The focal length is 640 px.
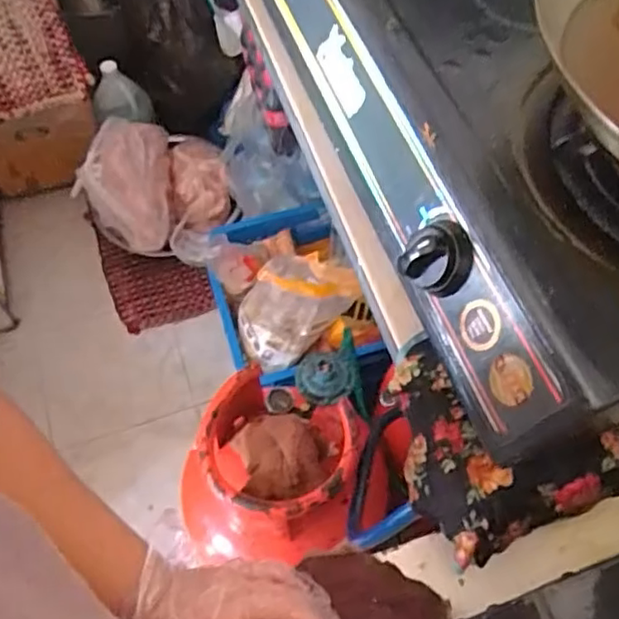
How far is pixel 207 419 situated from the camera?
80.9cm

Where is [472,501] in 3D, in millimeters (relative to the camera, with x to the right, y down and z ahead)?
(111, 131, 426)

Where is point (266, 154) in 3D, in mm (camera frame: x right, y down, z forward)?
(-85, -317, 1311)

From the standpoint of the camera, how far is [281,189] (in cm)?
136.7

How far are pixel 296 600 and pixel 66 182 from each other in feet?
4.92

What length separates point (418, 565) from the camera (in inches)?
18.98

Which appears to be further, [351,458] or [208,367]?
[208,367]

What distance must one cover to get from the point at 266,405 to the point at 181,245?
367mm

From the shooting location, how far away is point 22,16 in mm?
1556

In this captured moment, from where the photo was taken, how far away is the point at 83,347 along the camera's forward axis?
1553mm

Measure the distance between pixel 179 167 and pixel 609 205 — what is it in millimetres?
1289

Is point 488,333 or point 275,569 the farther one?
point 275,569

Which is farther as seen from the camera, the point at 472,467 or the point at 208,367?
the point at 208,367

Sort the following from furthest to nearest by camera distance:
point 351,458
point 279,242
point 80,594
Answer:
point 279,242
point 351,458
point 80,594

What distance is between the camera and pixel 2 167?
1.60m

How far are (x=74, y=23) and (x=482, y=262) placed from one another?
68.25 inches

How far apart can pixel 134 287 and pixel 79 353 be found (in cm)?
20.4

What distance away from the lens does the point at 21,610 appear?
0.21 meters

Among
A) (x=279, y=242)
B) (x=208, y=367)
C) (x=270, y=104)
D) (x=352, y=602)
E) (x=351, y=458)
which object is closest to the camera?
(x=352, y=602)

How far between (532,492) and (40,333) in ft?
4.58

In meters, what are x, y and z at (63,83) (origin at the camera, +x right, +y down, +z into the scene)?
(-0.553, -0.508, 1.472)

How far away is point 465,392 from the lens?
1.453ft

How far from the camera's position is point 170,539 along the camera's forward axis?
487 mm
